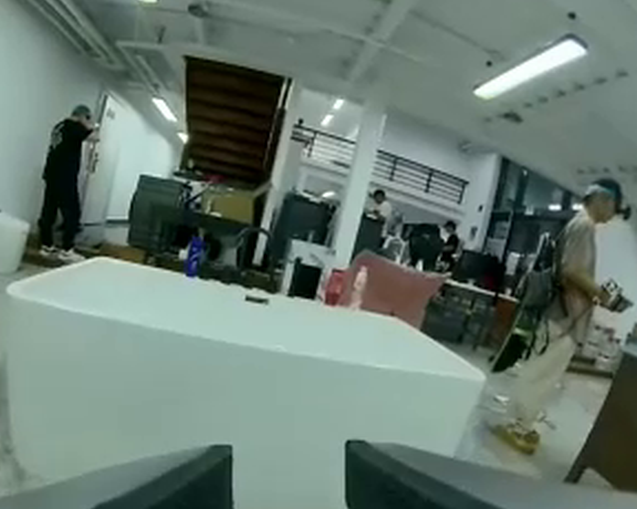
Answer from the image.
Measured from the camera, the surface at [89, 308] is 68.5 centimetres away.
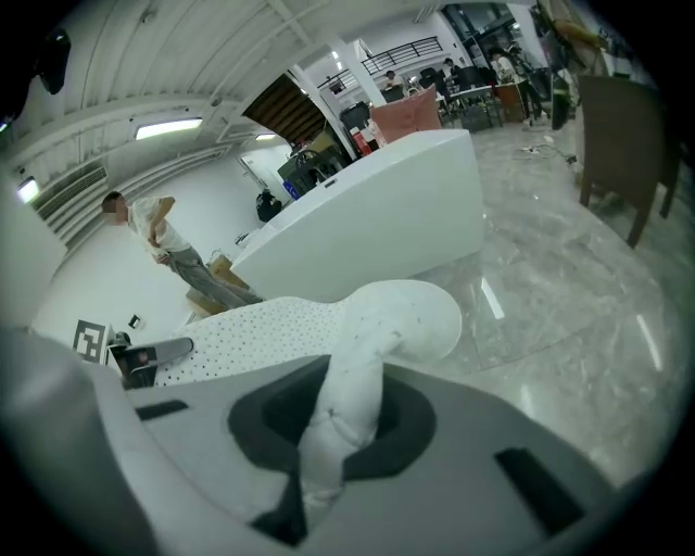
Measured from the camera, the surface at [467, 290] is 63.1 centimetres away.
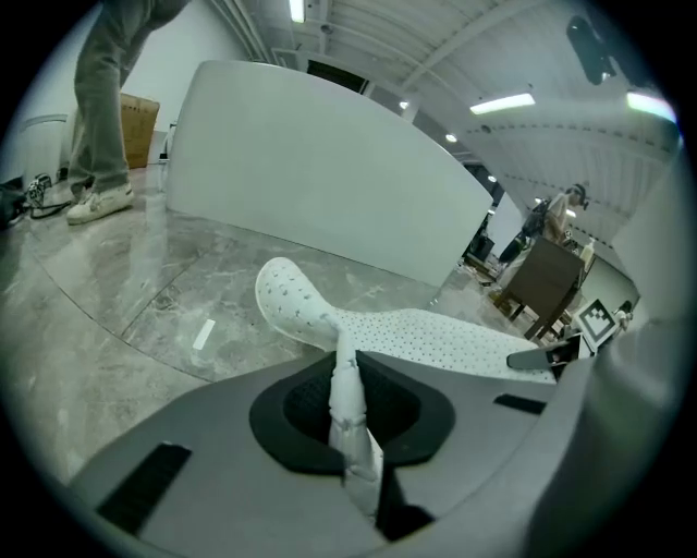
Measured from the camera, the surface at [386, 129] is 42.5 centimetres away.
